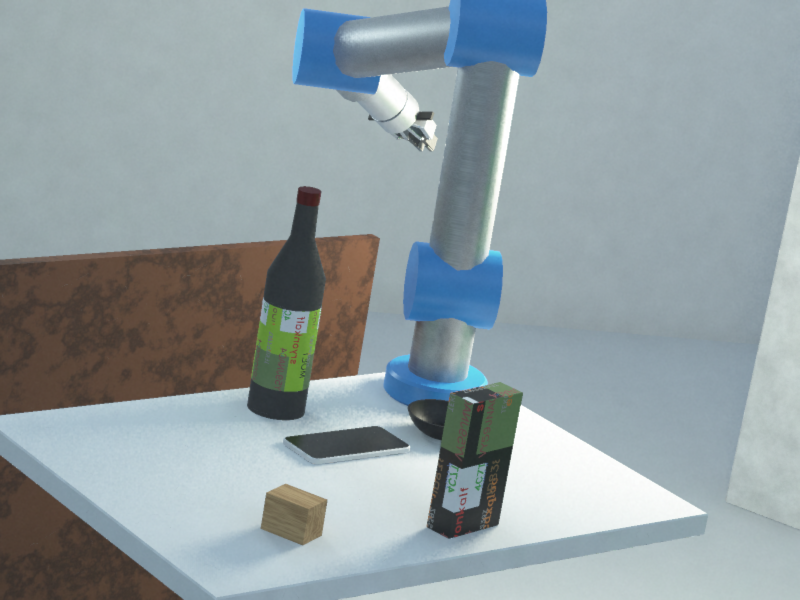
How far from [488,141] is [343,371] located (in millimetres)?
582

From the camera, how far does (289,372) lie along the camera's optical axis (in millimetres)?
3297

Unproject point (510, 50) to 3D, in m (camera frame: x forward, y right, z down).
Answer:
(3.313, 0.143, -0.322)

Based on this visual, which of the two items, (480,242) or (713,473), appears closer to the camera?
(480,242)

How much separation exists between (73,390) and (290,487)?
2.026 ft

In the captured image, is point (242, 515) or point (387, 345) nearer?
point (242, 515)

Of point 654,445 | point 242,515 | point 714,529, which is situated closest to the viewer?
point 242,515

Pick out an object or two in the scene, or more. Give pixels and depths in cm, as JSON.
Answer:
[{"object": "phone", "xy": [346, 445], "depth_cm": 324.8}, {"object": "block", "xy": [294, 514], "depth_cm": 295.0}]

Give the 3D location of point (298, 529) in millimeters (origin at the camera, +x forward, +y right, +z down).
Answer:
(2952, -117, 264)

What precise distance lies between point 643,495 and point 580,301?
2857 mm

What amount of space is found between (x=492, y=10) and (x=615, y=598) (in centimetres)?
167.7

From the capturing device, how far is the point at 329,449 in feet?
10.58

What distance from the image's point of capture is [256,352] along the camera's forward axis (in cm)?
331.5

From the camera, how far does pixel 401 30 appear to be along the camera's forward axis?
11.263ft

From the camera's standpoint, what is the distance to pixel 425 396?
11.233ft

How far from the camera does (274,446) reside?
10.590 ft

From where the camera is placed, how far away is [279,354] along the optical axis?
10.790 ft

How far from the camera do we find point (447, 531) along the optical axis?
3.04 metres
